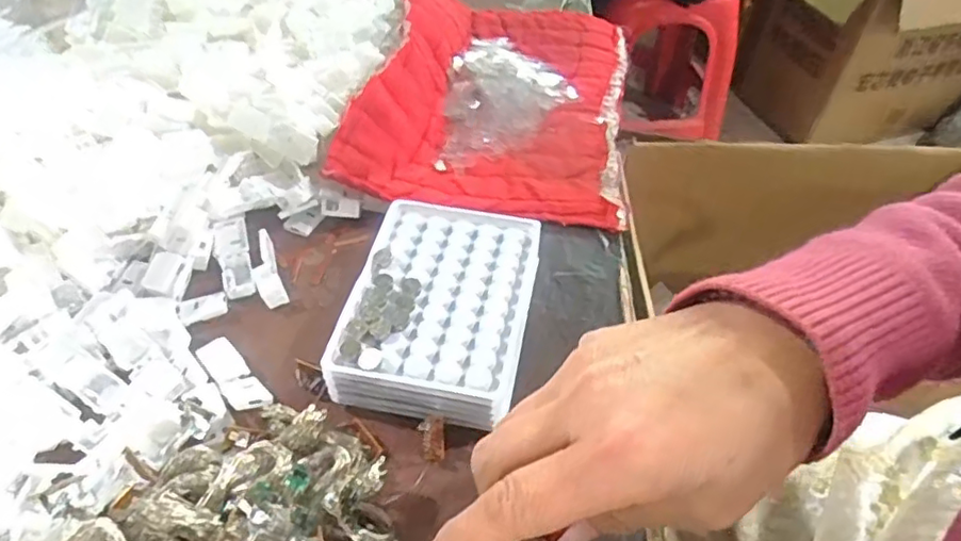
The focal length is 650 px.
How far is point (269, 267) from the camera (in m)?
0.40
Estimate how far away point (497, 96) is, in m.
0.51
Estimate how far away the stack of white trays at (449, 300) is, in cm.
36.7
